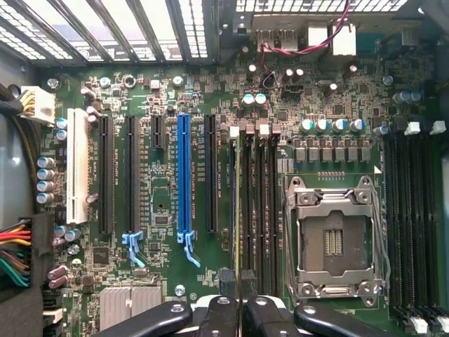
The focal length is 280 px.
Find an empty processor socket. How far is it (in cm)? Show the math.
Position in the image: (333, 239)
Edges: (329, 188), (341, 297)
Apparent span = √((341 − 329)² + (297 − 188)²) = 110 px
Actual span ≈ 8.5 cm
Depth = focal length × actual span ÷ apparent span = 280 × 8.5 ÷ 110 = 21.6 cm
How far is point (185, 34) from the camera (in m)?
0.18
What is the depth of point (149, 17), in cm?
16.0
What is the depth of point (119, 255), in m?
0.22
